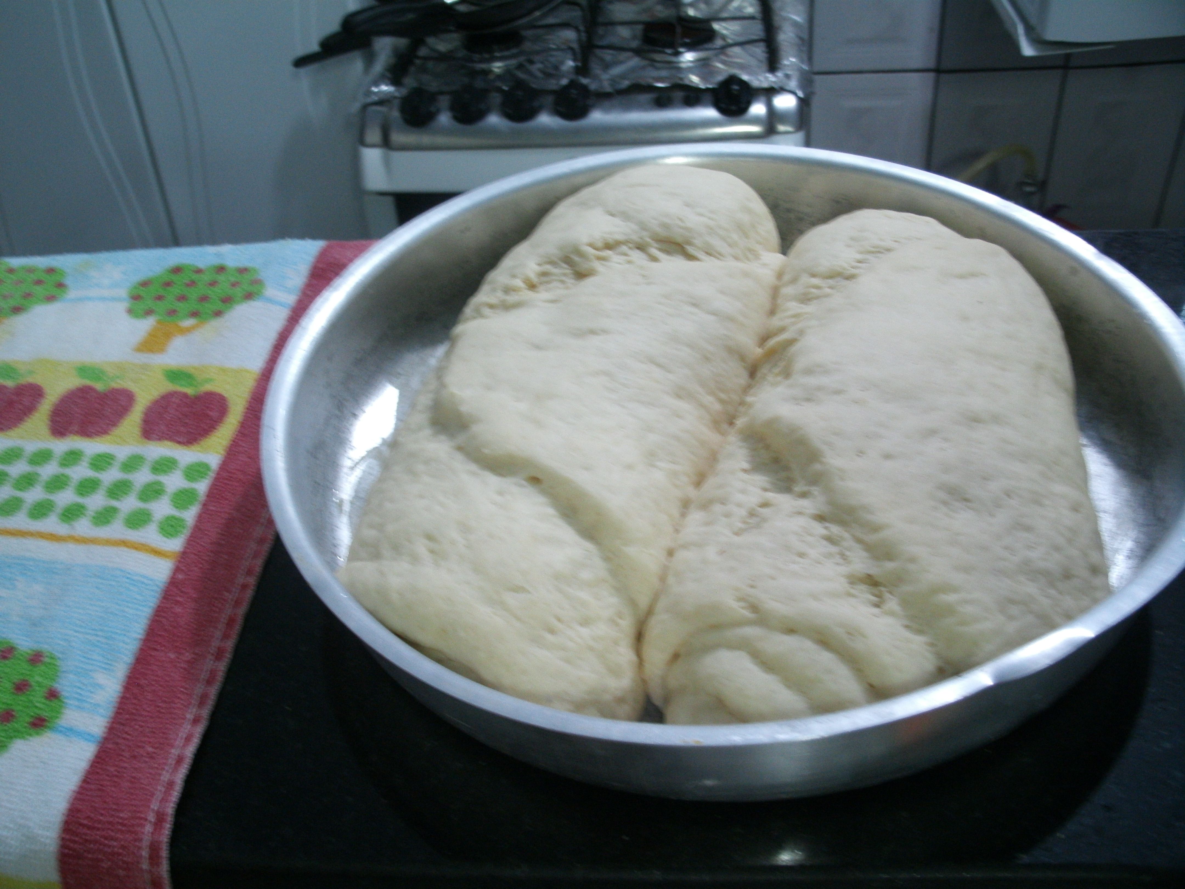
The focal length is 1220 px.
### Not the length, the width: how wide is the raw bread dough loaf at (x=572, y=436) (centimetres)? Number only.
11.1

